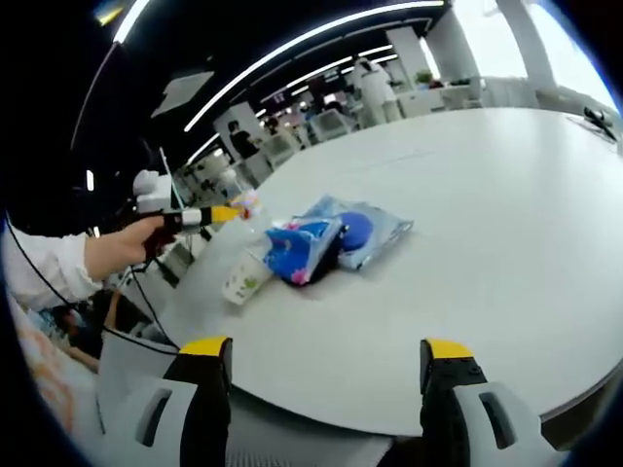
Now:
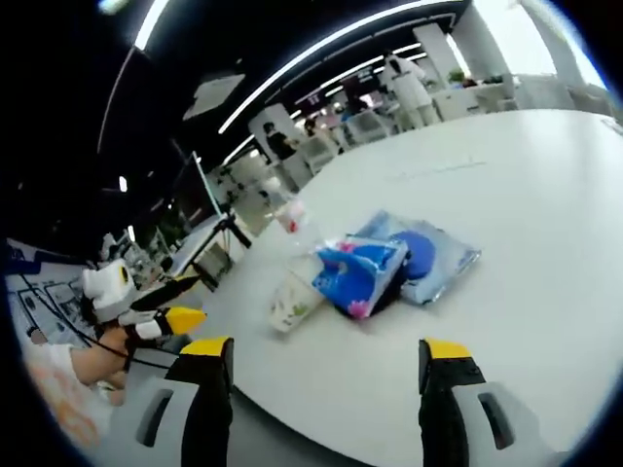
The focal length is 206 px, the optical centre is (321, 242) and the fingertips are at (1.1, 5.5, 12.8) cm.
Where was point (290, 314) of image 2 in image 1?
[242, 287]
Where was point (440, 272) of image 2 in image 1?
[374, 243]
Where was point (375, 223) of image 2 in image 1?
[320, 207]
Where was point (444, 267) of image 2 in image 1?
[378, 238]
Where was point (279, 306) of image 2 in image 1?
[233, 280]
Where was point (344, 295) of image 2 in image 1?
[288, 266]
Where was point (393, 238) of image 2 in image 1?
[333, 216]
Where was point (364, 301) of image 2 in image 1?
[304, 268]
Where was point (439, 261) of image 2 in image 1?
[375, 234]
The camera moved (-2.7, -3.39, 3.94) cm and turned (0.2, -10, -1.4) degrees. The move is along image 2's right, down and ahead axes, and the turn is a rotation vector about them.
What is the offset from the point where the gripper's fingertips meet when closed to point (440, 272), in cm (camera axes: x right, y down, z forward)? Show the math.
Same point in image 1: (374, 243)
Lens distortion: too large to triangulate
Estimated depth ≈ 22.9 cm
Right of the camera ≈ 15.1 cm
Down from the camera ≈ 3.9 cm
From the fingertips = (right, down, depth) − fingertips = (15.1, 3.9, 22.9) − (1.1, 5.5, 12.8) = (14.0, -1.6, 10.1) cm
Is that point where the fingertips would close? no
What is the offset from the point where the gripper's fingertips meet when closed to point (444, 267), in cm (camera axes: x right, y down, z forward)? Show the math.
Same point in image 1: (378, 238)
Lens distortion: too large to triangulate
Estimated depth ≈ 23.2 cm
Right of the camera ≈ 15.9 cm
Down from the camera ≈ 3.2 cm
From the fingertips = (right, down, depth) − fingertips = (15.9, 3.2, 23.2) − (1.1, 5.5, 12.8) = (14.8, -2.3, 10.4) cm
Is that point where the fingertips would close? no
